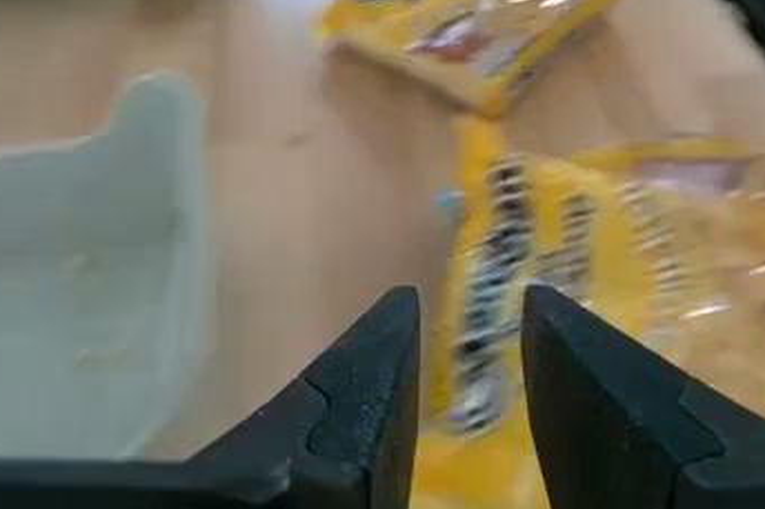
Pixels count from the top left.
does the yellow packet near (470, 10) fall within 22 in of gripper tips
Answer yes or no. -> Yes
